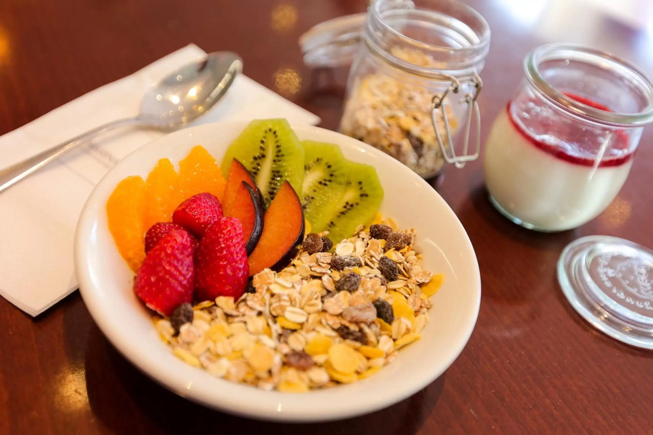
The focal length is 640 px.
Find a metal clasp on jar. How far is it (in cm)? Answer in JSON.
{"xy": [467, 126], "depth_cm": 35.7}
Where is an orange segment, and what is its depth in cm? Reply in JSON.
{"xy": [128, 220], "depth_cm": 27.1}
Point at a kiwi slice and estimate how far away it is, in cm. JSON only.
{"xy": [322, 182], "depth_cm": 33.2}
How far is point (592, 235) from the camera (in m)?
0.370
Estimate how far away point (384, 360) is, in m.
0.254
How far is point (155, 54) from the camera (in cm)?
43.7
